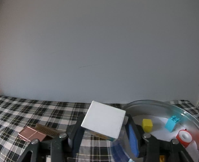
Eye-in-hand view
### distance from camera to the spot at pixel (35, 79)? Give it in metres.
Roughly 0.349 m.

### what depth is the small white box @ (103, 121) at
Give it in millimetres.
Roughly 90 mm.

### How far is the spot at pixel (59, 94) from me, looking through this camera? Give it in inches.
Roughly 14.6 in.

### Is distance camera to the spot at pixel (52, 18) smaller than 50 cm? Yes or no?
Yes.

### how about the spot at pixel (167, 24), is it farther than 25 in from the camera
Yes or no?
No.

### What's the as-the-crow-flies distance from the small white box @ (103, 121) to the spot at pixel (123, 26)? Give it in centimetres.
Roughly 33.1 cm.

